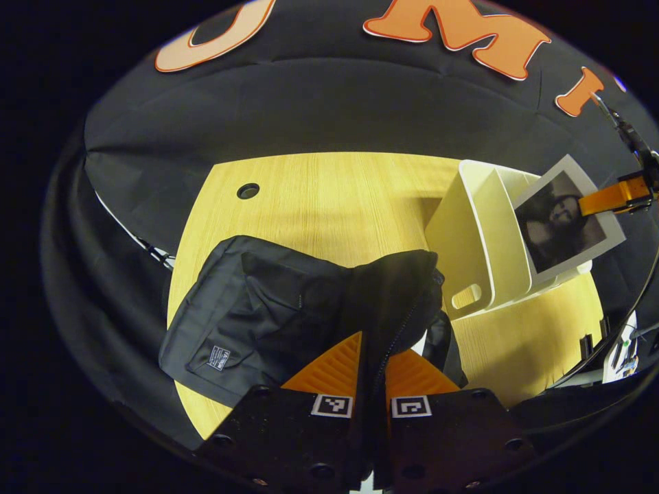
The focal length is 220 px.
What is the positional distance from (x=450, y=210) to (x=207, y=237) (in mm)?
482

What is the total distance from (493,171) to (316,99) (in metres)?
0.383

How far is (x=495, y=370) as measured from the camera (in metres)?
0.266

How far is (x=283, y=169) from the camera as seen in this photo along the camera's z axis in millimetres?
513

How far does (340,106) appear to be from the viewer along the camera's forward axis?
1.255ft

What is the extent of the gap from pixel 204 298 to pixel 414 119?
590 mm

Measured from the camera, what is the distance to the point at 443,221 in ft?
1.108

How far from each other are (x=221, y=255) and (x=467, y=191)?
1.311 feet

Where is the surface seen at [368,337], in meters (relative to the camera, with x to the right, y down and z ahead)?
(0.023, 0.063, 0.123)

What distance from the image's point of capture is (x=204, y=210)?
470mm

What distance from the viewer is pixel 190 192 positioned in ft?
1.873

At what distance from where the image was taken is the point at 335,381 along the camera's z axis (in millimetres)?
84

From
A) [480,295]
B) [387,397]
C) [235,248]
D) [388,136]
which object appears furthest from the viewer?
[388,136]

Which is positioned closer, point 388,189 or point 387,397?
point 387,397

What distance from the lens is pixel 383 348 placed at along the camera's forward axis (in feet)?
0.348

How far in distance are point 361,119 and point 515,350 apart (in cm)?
66.9

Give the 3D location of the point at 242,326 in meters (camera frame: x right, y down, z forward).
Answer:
(-0.132, 0.128, 0.285)

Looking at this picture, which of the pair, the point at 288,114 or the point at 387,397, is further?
the point at 288,114

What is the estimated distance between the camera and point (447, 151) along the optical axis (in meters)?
0.506

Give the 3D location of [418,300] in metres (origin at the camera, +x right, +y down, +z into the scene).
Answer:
(0.052, 0.037, 0.120)

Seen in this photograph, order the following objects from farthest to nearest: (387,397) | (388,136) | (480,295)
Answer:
1. (388,136)
2. (480,295)
3. (387,397)

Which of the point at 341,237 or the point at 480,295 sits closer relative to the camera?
the point at 480,295

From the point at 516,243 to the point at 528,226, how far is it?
7.0 cm
